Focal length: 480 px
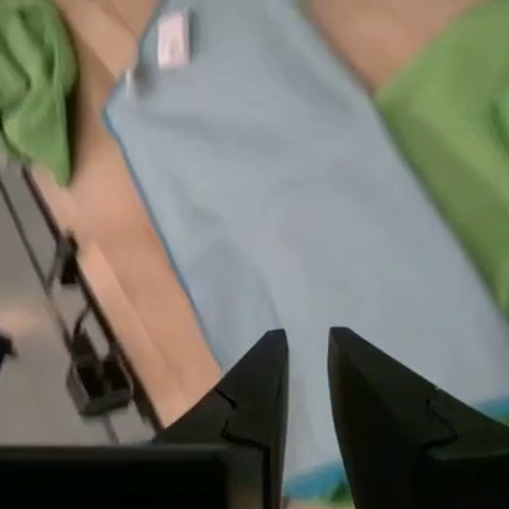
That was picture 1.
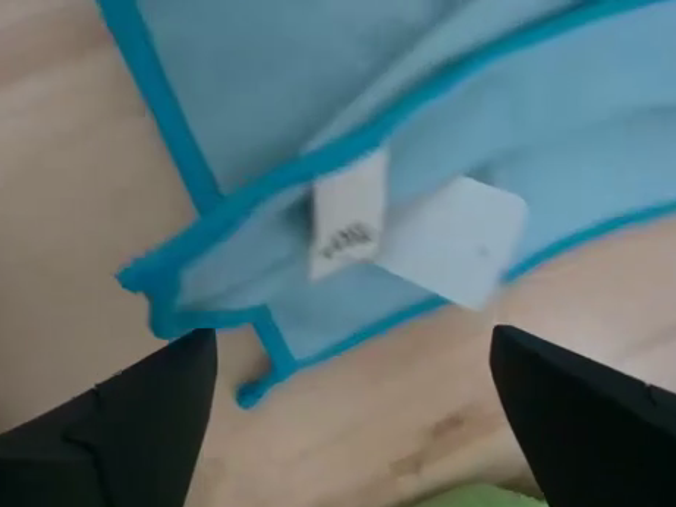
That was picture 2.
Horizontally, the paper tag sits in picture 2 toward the right.
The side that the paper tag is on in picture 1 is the left.
